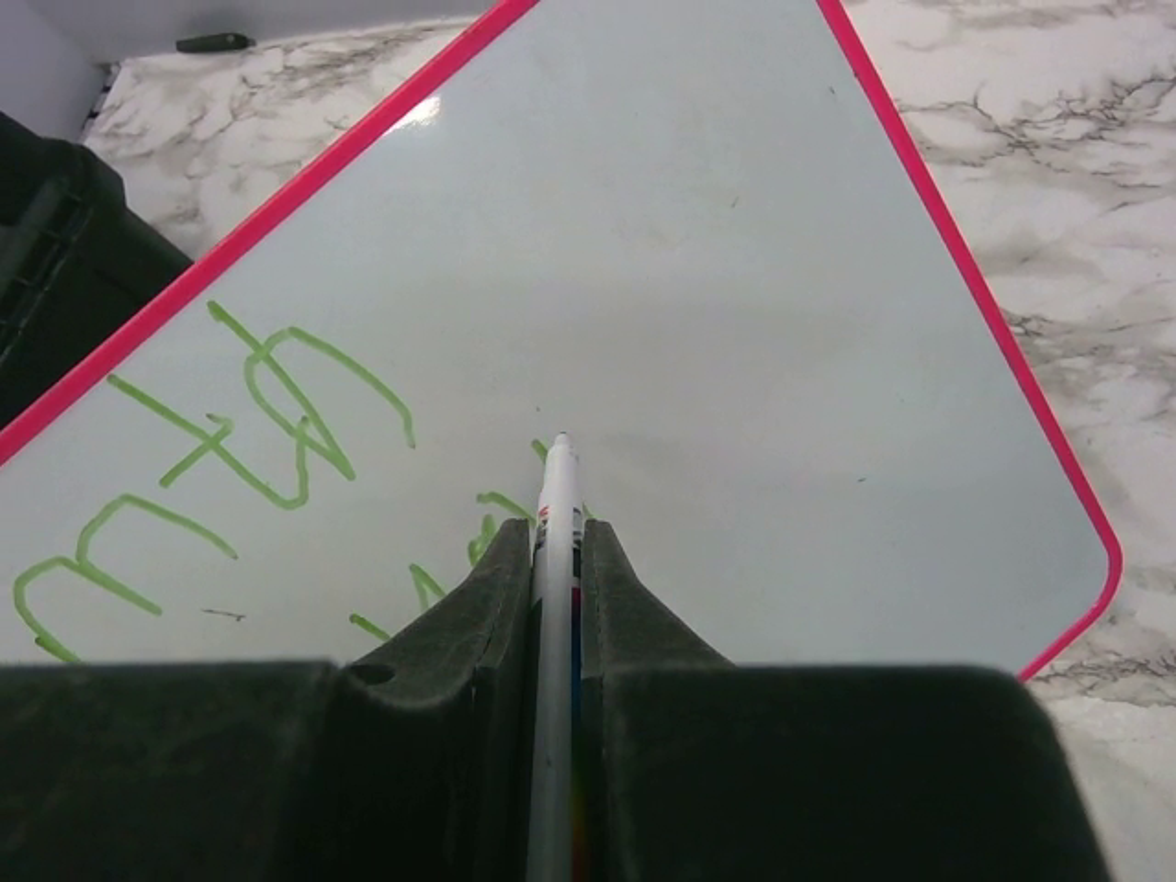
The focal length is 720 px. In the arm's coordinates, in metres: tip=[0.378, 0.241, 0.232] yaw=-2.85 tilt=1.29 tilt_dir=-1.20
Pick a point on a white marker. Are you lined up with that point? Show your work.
White marker: pixel (561, 522)
Going straight down, the gripper lands at: (563, 540)
Gap right in the image: about 0.002 m
Gap up in the image: about 0.002 m
Image right, in the arm's axes = (cos(yaw), sin(yaw)) = (cos(-2.85), sin(-2.85)) = (-0.958, -0.287)
Image up, in the arm's axes = (-sin(yaw), cos(yaw)) = (0.287, -0.958)
Move = gap right * image right + gap up * image up = 0.002 * (-0.958, -0.287) + 0.002 * (0.287, -0.958) = (-0.001, -0.002) m
Target = tip + move = (0.378, 0.241) + (-0.001, -0.002) = (0.377, 0.239) m
Distance to move = sqrt((-0.001)^2 + (-0.002)^2) = 0.002 m
Lined up (within 0.02 m)? 0.002 < 0.02, so yes
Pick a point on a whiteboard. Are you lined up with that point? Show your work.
Whiteboard: pixel (647, 228)
Going straight down, the gripper lands at: (563, 540)
Gap right in the image: about 0.017 m
Gap up in the image: about 0.092 m
Image right, in the arm's axes = (cos(yaw), sin(yaw)) = (cos(-2.85), sin(-2.85)) = (-0.958, -0.287)
Image up, in the arm's axes = (-sin(yaw), cos(yaw)) = (0.287, -0.958)
Move = gap right * image right + gap up * image up = 0.017 * (-0.958, -0.287) + 0.092 * (0.287, -0.958) = (0.010, -0.093) m
Target = tip + move = (0.378, 0.241) + (0.010, -0.093) = (0.388, 0.148) m
Distance to move = sqrt(0.010^2 + (-0.093)^2) = 0.094 m
Lined up (within 0.02 m)? 0.094 >= 0.02, so no
